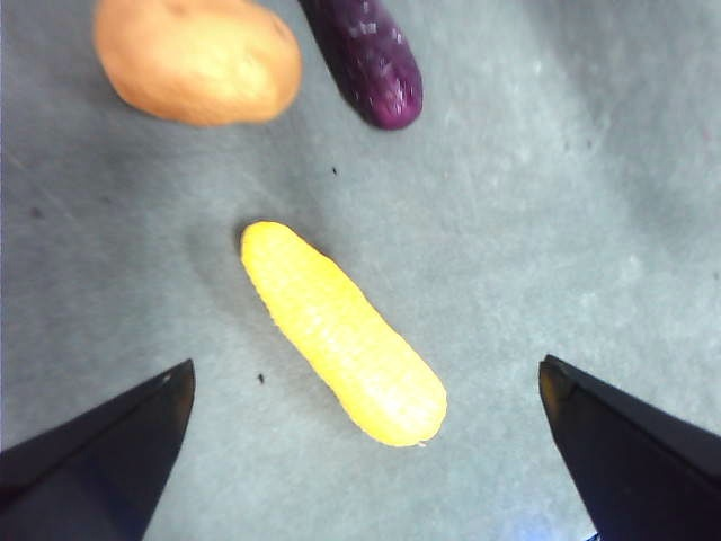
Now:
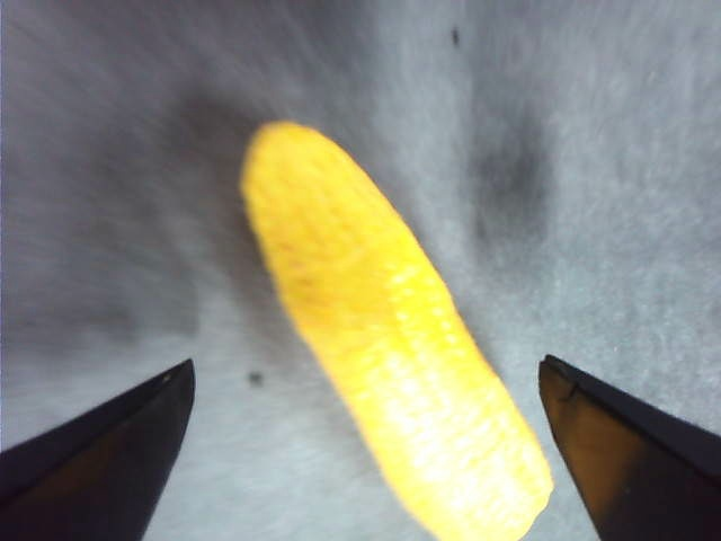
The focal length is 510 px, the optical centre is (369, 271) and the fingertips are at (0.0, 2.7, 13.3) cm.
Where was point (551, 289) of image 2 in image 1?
[423, 298]
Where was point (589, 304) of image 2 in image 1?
[449, 305]
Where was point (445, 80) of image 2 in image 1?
[334, 193]
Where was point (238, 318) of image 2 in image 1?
[244, 341]
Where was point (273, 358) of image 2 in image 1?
[269, 364]
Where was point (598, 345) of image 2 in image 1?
[463, 329]
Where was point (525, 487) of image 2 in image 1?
[429, 393]
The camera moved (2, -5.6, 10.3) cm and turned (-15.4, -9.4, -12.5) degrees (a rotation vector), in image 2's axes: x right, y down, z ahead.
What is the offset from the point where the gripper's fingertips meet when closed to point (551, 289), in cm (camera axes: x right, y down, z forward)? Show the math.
Match in image 1: (423, 298)
Lens distortion: small
With the camera's turn undone = (423, 298) rotated by (15.4, 9.4, 12.5) degrees = (519, 180)
Disparity in y = 180 - 289 = -109 px
Pixels from centre = 180 - 271 = -91 px
Depth = (focal length * move down - pixels from centre * move ahead) / disparity = (510 * (-5.6) - (-91) * 10.3) / (-109) = (-2856 - (-937.3)) / (-109) = -1918.7 / (-109) = 17.6 cm
Right of the camera = (x - centre x) * depth / focal length = (551 - 369) * 17.6 / 510 = 6.3 cm
Down from the camera = (y - centre y) * depth / focal length = (289 - 271) * 17.6 / 510 = 0.6 cm
Offset = (right, down, depth) - fingertips = (6.3, 0.6, 17.6) - (0.0, 2.7, 13.3) = (6.3, -2.1, 4.3) cm
If I closed now, would that point be between the fingertips? no
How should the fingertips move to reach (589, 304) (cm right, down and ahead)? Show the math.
Match in image 1: (449, 305)
Lens distortion: small
With the camera's turn undone = (449, 305) rotated by (15.4, 9.4, 12.5) degrees = (545, 193)
Disparity in y = 193 - 304 = -111 px
Pixels from centre = 193 - 271 = -78 px
Depth = (focal length * move down - pixels from centre * move ahead) / disparity = (510 * (-5.6) - (-78) * 10.3) / (-111) = (-2856 - (-803.4)) / (-111) = -2052.6 / (-111) = 18.5 cm
Right of the camera = (x - centre x) * depth / focal length = (589 - 369) * 18.5 / 510 = 8.0 cm
Down from the camera = (y - centre y) * depth / focal length = (304 - 271) * 18.5 / 510 = 1.2 cm
Offset = (right, down, depth) - fingertips = (8.0, 1.2, 18.5) - (0.0, 2.7, 13.3) = (8.0, -1.5, 5.2) cm
If I closed now, would that point be between the fingertips? no
